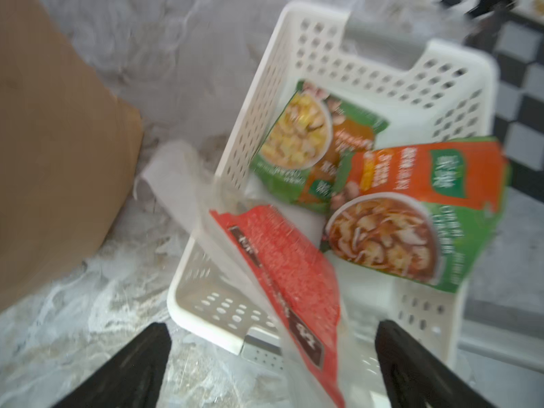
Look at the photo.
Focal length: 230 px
Looking at point (304,119) and point (80,154), what sits nearer the lens is point (80,154).
Of the two, the white basket located at (340,56) and point (375,232), the farther is the white basket located at (340,56).
The depth of point (312,156) is twenty-eight centimetres.
Point (414,142) appears at a camera distance of twenty-nine centimetres.
In this image, the depth of point (122,256) is roughly twenty-six centimetres.
The estimated depth of point (94,220) from the camera is twenty-three centimetres.
